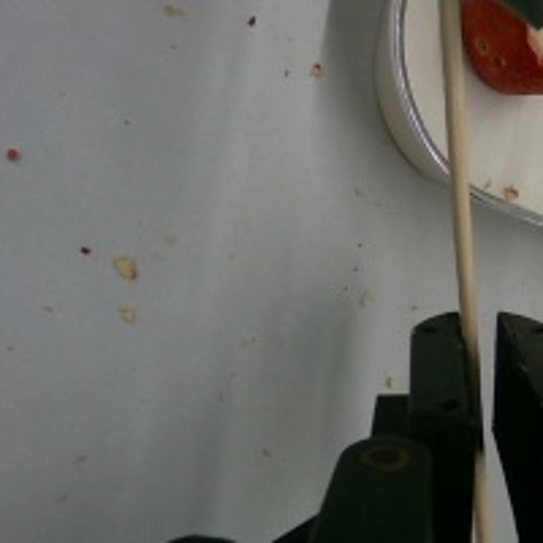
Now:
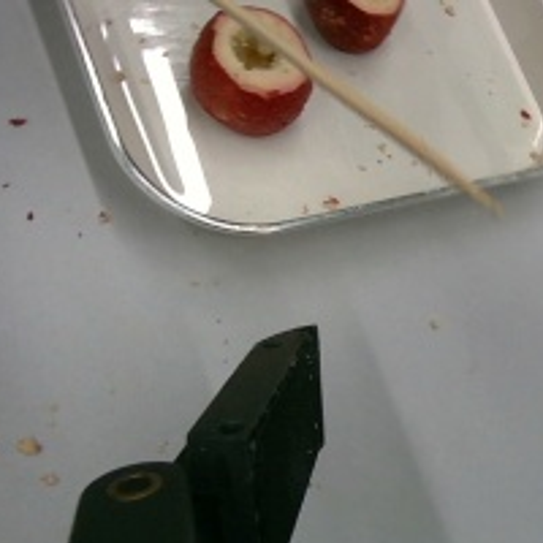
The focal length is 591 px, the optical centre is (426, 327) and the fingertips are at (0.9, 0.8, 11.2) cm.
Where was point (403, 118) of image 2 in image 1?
out of view
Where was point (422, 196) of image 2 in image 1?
out of view
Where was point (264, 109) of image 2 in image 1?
[527, 72]
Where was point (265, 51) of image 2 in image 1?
out of view
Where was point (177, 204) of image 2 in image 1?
[418, 124]
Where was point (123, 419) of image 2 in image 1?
[227, 291]
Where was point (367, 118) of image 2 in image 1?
out of view
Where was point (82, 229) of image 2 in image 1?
[292, 69]
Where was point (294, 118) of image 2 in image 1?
[535, 94]
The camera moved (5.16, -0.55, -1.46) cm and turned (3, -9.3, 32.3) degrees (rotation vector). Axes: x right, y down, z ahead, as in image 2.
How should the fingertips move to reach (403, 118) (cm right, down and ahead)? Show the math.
Same point in image 1: out of view, so can't triangulate
Depth ≈ 18.4 cm
Right of the camera = (x - centre x) · depth / focal length = (403 - 426) · 18.4 / 591 = -0.7 cm
Down from the camera = (y - centre y) · depth / focal length = (118 - 327) · 18.4 / 591 = -6.5 cm
Offset = (right, down, depth) - fingertips = (-0.7, -6.5, 18.4) - (0.9, 0.8, 11.2) = (-1.6, -7.3, 7.2) cm
Between the fingers? no
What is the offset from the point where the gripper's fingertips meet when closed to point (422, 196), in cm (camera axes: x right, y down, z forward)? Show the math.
Same point in image 1: out of view, so can't triangulate
Depth ≈ 16.0 cm
Right of the camera = (x - centre x) · depth / focal length = (422 - 426) · 16.0 / 591 = -0.1 cm
Down from the camera = (y - centre y) · depth / focal length = (196 - 327) · 16.0 / 591 = -3.5 cm
Offset = (right, down, depth) - fingertips = (-0.1, -3.5, 16.0) - (0.9, 0.8, 11.2) = (-1.0, -4.3, 4.8) cm
Between the fingers? no
